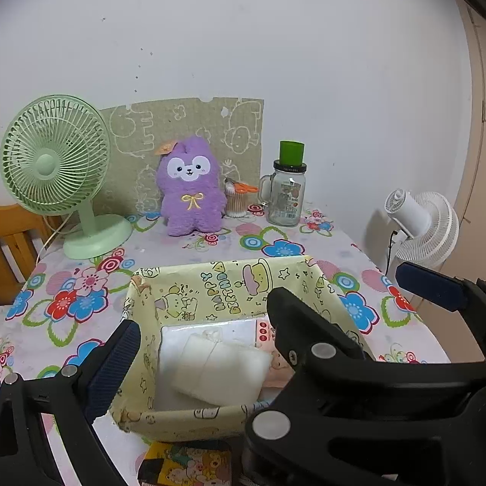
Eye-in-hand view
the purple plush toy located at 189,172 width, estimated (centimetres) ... 12.2
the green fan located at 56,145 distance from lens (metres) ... 0.252
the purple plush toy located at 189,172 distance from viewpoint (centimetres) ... 45.4
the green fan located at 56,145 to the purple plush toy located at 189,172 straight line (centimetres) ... 27.1
